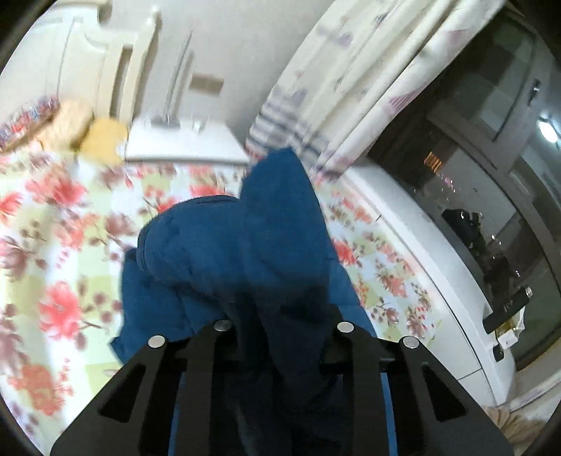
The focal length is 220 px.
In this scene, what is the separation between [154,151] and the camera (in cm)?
67.0

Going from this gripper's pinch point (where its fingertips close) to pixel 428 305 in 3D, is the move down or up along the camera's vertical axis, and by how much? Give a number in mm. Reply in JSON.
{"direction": "down", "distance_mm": 178}

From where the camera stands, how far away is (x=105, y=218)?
26.2 centimetres

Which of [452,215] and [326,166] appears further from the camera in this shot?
[452,215]

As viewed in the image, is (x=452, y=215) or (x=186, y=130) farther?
(x=452, y=215)

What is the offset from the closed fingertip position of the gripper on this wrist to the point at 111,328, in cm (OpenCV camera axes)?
(-20.0, 7.9, 4.6)

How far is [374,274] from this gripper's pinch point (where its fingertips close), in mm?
418

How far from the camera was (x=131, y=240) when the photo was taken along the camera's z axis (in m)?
0.267

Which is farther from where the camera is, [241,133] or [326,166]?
[241,133]

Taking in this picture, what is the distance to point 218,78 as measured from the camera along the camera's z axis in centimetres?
87.2

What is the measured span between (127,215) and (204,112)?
94.9 cm

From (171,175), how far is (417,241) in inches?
26.90

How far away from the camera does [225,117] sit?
3.533 ft

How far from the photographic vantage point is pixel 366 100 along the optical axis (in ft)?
1.855

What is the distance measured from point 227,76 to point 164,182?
2.860ft

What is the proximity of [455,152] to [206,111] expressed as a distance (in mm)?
1396

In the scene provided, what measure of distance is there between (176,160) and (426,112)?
1.166m

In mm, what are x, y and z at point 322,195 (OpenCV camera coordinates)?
(119, -110, 630)

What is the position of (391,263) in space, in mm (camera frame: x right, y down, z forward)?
(308, 87, 551)

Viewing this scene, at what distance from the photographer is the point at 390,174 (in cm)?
108.7

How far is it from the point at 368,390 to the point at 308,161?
0.916m

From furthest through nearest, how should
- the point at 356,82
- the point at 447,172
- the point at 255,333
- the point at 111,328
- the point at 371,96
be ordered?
the point at 447,172 > the point at 356,82 > the point at 371,96 > the point at 111,328 > the point at 255,333

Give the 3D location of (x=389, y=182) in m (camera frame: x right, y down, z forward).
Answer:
(0.508, -0.233, 0.918)

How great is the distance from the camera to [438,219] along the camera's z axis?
3.396ft

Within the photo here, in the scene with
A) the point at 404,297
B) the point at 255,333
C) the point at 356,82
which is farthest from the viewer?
the point at 356,82

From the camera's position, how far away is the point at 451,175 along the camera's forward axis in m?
0.955

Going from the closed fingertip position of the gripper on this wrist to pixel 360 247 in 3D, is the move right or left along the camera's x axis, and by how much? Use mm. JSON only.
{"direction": "right", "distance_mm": 202}
